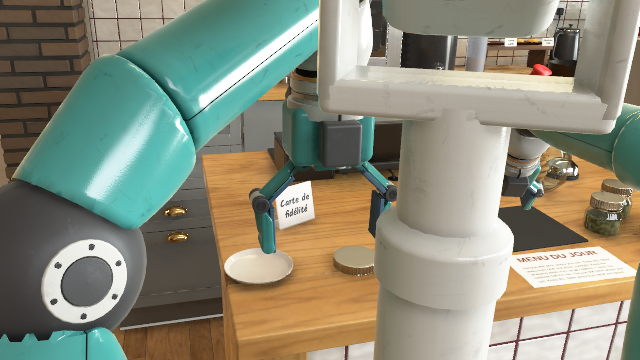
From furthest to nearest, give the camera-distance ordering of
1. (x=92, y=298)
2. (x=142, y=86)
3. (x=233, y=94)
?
(x=233, y=94), (x=142, y=86), (x=92, y=298)

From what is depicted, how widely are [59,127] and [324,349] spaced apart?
614 millimetres

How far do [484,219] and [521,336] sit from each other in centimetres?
78.6

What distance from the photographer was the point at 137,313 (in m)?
2.495

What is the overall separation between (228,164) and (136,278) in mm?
1067

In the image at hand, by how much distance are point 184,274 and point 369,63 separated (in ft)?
4.229

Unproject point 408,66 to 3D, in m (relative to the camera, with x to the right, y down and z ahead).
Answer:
(0.426, -0.546, 2.521)

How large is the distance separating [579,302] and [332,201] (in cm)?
50.3

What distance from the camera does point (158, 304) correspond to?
95.88 inches

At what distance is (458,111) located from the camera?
186mm

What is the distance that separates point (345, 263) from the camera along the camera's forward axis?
2.768ft

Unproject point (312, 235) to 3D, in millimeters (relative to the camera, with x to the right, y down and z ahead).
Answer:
(-14, 102, 967)

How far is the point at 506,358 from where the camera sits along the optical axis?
90.3 centimetres

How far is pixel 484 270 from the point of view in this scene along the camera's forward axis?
7.96 inches

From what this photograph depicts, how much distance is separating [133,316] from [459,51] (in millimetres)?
2226

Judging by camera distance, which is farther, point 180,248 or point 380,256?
point 180,248

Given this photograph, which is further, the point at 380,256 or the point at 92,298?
the point at 92,298

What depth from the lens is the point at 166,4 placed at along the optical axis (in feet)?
8.163

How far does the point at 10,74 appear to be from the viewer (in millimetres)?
2176

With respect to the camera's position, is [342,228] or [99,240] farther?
[342,228]

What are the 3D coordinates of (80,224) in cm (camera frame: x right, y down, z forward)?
(-11.3, 2.1, 24.6)

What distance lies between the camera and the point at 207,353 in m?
2.357

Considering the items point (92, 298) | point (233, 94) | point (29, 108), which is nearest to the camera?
point (92, 298)
